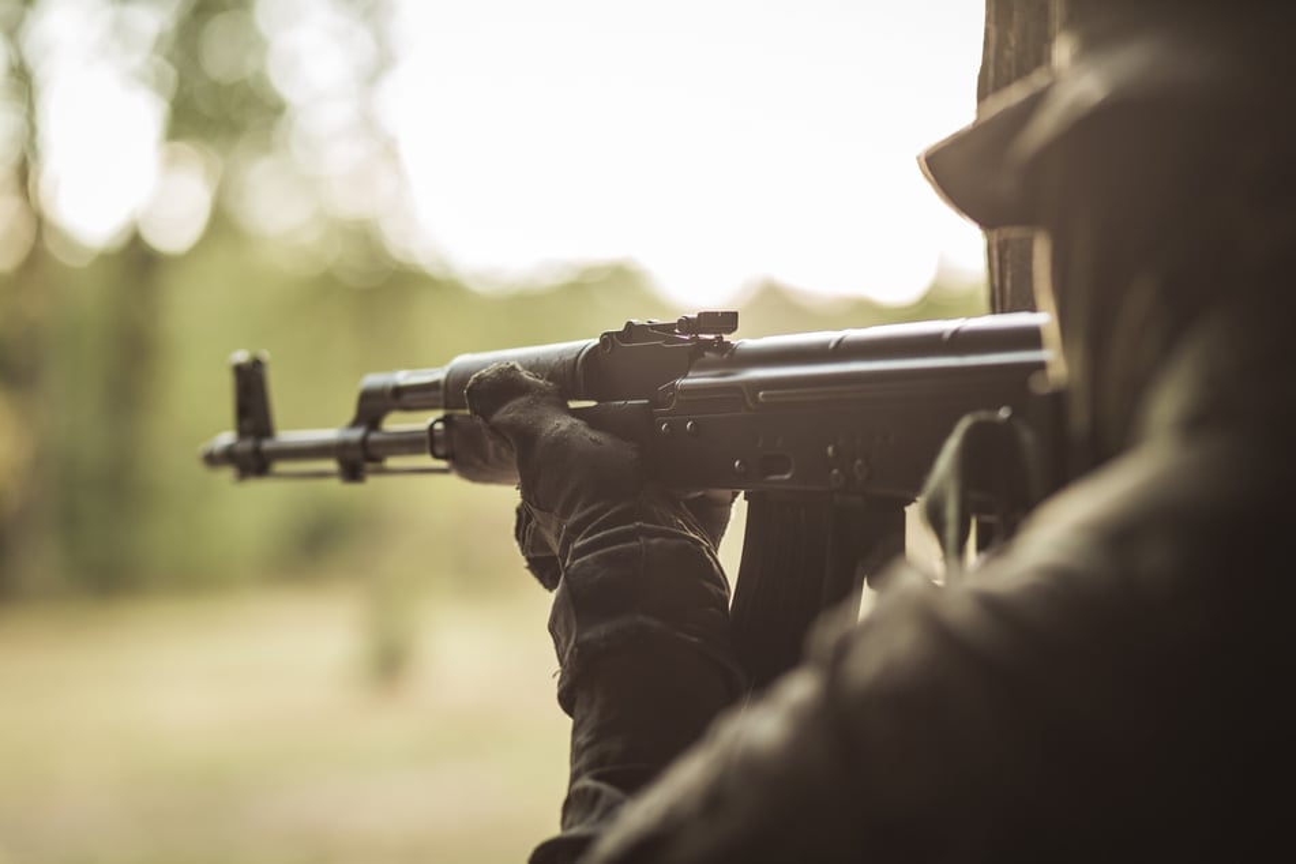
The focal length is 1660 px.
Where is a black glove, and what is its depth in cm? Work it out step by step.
Location: (615, 593)
Opposite edges: (549, 384), (656, 773)
Size in pixels = √((656 - 549)² + (773 - 384)²) = 403 px
Physical size ≈ 27.7 cm
Distance from the camera = focal length × physical size / size in pixels = 1660 × 27.7 / 403 = 114.1 cm
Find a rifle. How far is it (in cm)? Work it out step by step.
Location: (706, 435)
Opposite edges: (222, 435), (1026, 408)
Size in pixels = √((1026 - 222)² + (435 - 408)²) = 804 px
Physical size ≈ 60.4 cm
Distance from the camera = focal length × physical size / size in pixels = 1660 × 60.4 / 804 = 124.7 cm
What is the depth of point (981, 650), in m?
0.778
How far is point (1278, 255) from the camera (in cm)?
77.8
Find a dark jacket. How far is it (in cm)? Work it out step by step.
Location: (1044, 672)
Opposite edges: (537, 857), (1295, 519)
Size in pixels = √((1295 - 537)² + (857 - 519)²) = 830 px
Physical size ≈ 38.6 cm
Distance from the camera = focal length × physical size / size in pixels = 1660 × 38.6 / 830 = 77.2 cm
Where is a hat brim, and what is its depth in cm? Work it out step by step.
Location: (988, 157)
Opposite edges: (961, 213), (1039, 70)
Size in pixels = √((1039 - 961)² + (213 - 70)²) = 163 px
Physical size ≈ 9.0 cm
Distance from the camera = focal length × physical size / size in pixels = 1660 × 9.0 / 163 = 91.7 cm
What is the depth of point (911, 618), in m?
0.793
